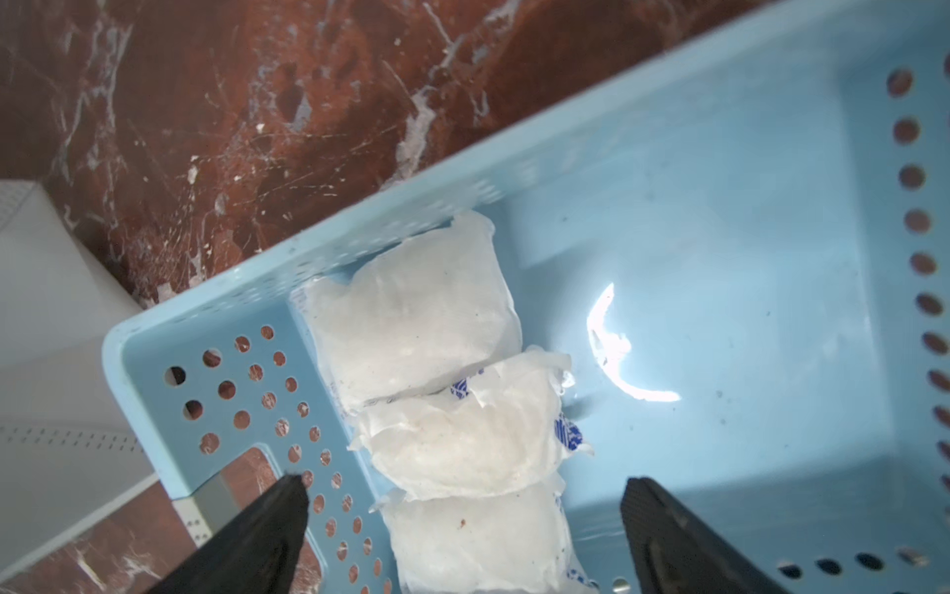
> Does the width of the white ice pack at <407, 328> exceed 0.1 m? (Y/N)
N.
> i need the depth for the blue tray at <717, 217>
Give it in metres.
0.147 m.
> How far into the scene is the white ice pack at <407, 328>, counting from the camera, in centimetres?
14.3 cm.
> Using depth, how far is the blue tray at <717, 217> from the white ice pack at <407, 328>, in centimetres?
14.4 cm.
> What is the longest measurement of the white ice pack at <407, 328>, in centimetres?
9.3 cm.
